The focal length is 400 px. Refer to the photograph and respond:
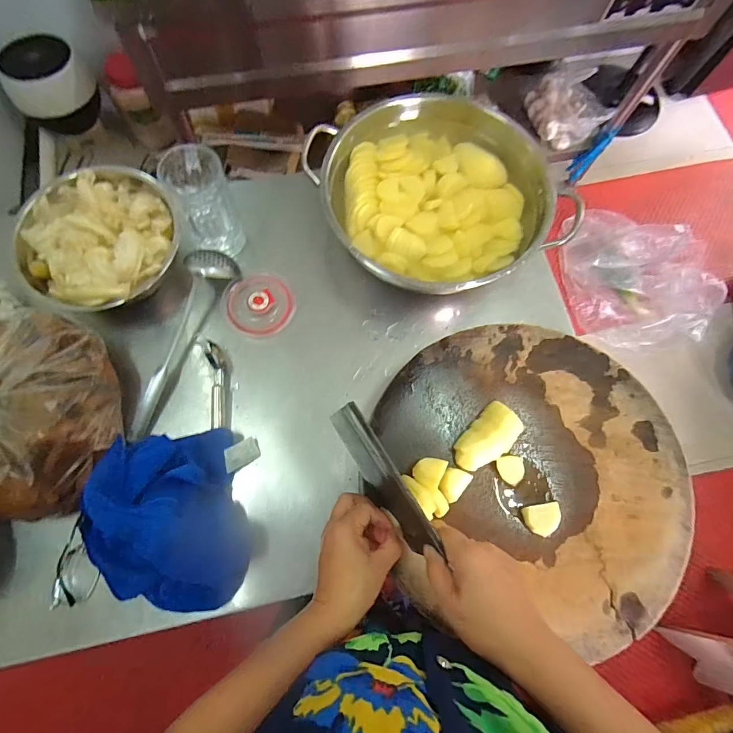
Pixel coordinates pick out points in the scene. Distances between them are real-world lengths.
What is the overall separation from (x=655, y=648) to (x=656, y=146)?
1.938 meters

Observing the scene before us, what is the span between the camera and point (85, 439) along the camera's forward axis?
42.4 centimetres

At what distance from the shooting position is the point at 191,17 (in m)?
1.356

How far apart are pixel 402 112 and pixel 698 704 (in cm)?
163.0

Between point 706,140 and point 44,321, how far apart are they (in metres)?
2.373

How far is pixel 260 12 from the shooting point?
1494mm

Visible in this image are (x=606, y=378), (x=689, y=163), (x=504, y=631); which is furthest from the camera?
(x=689, y=163)

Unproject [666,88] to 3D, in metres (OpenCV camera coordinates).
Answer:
(1.360, -1.262, 1.934)

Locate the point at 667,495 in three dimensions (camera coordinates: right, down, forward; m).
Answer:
(0.350, 0.152, 0.477)

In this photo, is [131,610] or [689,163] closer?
[131,610]

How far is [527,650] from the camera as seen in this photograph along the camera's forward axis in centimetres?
28.8

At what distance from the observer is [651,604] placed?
1.447 feet

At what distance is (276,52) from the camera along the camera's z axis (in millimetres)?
1600

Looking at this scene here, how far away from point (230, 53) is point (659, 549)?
6.339 feet

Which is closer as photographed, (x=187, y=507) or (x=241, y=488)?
(x=187, y=507)

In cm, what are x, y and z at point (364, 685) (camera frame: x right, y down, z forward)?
(-0.2, 19.7, 23.7)

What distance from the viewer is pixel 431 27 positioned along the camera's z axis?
148.8cm

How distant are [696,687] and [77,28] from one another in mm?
2696

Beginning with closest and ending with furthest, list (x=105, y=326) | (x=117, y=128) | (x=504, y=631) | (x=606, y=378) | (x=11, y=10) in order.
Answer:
1. (x=504, y=631)
2. (x=606, y=378)
3. (x=105, y=326)
4. (x=11, y=10)
5. (x=117, y=128)

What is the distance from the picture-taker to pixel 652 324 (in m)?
1.463

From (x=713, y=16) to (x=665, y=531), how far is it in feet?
4.732

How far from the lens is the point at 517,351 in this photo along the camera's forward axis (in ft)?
1.722

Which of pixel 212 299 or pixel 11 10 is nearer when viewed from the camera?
pixel 212 299
